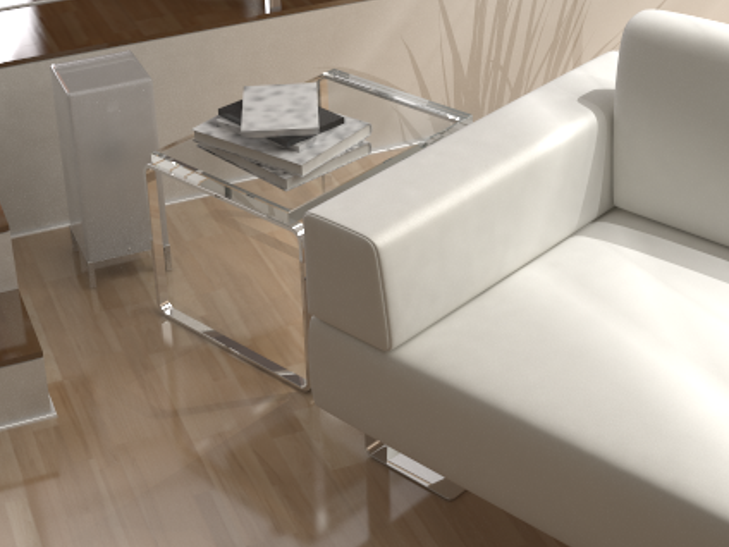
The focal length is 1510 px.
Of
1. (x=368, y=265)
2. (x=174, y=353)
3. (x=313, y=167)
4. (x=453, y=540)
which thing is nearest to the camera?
(x=368, y=265)

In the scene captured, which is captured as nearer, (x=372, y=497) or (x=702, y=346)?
(x=702, y=346)

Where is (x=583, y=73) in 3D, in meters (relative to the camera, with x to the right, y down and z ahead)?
(0.42, -0.38, 2.90)

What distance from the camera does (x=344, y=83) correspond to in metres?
3.33

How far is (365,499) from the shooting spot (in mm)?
2749

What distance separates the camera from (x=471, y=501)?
8.99 feet

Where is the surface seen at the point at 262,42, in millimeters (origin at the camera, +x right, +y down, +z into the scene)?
(-246, -559, 3605)

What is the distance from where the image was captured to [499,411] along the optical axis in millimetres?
2342

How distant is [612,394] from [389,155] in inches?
33.9

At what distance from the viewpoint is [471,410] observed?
237 centimetres

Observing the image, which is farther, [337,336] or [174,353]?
[174,353]

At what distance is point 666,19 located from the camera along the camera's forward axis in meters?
2.70

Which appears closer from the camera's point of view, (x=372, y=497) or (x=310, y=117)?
(x=372, y=497)

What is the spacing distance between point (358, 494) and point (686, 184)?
2.61 feet

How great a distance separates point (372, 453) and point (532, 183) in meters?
0.60

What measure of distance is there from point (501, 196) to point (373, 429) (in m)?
0.44

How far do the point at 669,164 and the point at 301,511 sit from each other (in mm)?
890

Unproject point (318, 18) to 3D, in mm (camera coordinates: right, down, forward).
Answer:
(-109, -621, 3634)

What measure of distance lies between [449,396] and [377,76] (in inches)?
60.7

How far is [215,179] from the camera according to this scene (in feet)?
9.68

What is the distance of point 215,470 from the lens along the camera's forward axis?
9.26 ft

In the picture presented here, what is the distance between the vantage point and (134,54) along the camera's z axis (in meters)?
3.49

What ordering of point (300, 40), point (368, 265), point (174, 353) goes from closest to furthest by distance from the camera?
1. point (368, 265)
2. point (174, 353)
3. point (300, 40)
